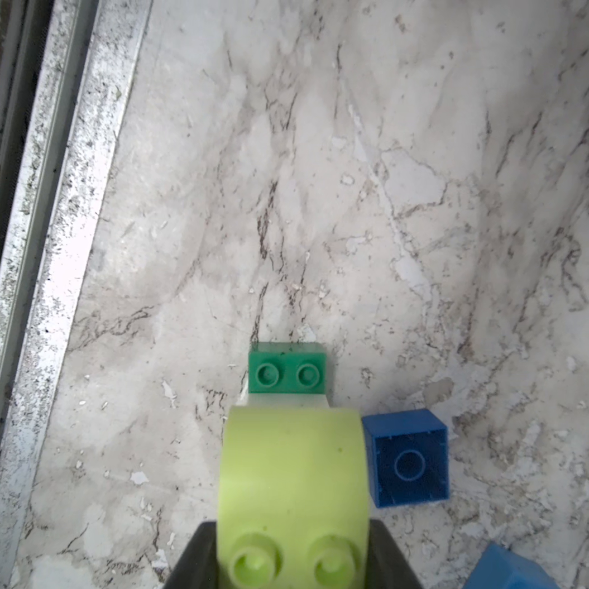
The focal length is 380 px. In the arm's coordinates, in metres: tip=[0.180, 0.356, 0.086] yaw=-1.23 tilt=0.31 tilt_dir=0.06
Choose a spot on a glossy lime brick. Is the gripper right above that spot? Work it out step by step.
Glossy lime brick: pixel (293, 464)
Where the gripper would land: (283, 546)
Error right in the picture ≈ 0.002 m
Error up in the picture ≈ 0.026 m
Picture right, in the arm's axes = (cos(yaw), sin(yaw)) = (cos(-1.23), sin(-1.23)) = (0.334, -0.942)
Picture up, in the arm's axes = (-sin(yaw), cos(yaw)) = (0.942, 0.334)
Move = error right × picture right + error up × picture up = 0.002 × (0.334, -0.942) + 0.026 × (0.942, 0.334) = (0.025, 0.007) m
Target = tip + move = (0.180, 0.356) + (0.025, 0.007) = (0.205, 0.363) m
Distance to move = √(0.025² + 0.007²) = 0.026 m
Lined up (within 0.02 m)? 0.026 ≥ 0.02, so no
